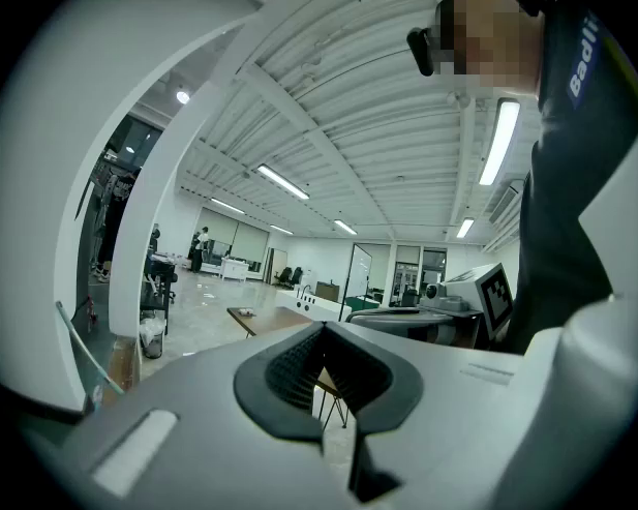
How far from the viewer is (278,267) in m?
5.353

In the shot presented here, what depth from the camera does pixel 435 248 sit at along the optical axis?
4028 millimetres

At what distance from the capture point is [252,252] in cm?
516.8

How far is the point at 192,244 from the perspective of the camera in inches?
171.18

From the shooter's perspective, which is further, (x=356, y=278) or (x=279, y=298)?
(x=279, y=298)

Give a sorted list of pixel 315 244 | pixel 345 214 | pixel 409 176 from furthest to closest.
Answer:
pixel 315 244 > pixel 345 214 > pixel 409 176

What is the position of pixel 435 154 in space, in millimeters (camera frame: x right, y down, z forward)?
(1545, -1309, 1529)

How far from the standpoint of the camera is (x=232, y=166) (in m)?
2.556

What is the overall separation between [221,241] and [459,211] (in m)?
6.490

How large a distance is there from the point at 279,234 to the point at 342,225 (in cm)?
243.0

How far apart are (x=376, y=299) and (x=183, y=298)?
198.57 inches

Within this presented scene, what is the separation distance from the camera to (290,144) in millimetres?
1870

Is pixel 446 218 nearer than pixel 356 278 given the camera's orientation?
No

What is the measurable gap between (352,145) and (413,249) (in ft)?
12.527

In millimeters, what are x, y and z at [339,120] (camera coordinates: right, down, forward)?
(220, -1449, 1343)

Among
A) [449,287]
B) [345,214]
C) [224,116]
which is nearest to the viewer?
[449,287]

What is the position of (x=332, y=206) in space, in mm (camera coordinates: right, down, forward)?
(348, -1260, 3908)

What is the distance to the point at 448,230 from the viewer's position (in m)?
3.144

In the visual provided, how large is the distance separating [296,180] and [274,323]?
2.869 m

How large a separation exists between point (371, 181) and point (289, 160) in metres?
1.518

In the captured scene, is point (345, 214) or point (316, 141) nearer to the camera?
point (316, 141)

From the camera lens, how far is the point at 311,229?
5.496 metres

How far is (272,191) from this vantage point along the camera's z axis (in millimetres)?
3344
